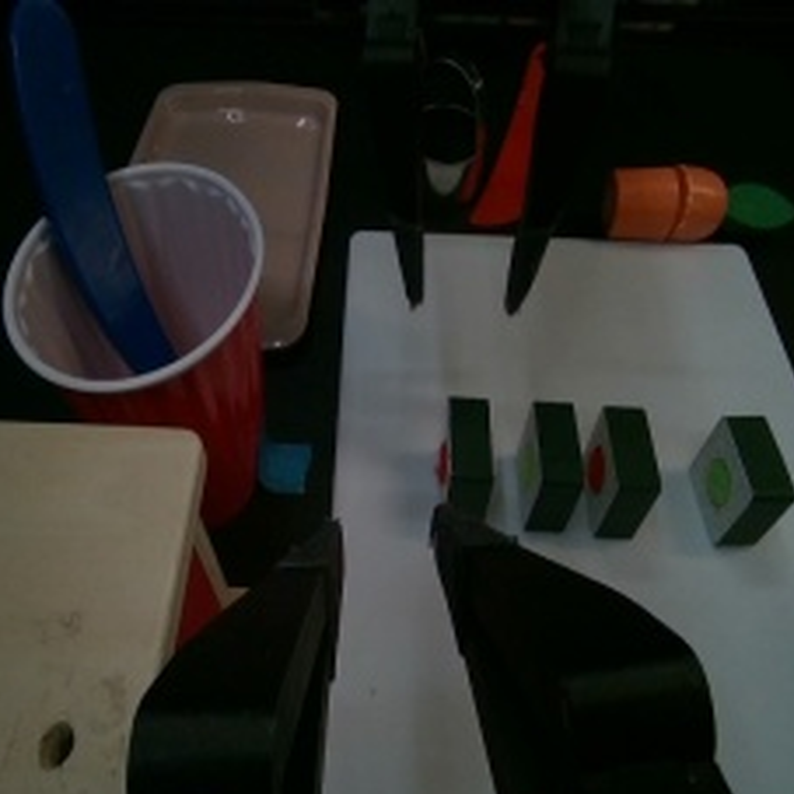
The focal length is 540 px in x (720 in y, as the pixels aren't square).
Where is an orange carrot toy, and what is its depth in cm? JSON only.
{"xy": [669, 201], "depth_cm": 32.1}
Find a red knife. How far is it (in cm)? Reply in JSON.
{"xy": [519, 124], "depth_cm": 39.3}
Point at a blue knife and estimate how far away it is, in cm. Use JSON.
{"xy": [64, 180], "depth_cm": 19.9}
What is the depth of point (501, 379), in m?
0.295
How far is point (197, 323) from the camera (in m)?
0.258
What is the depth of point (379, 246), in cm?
34.0
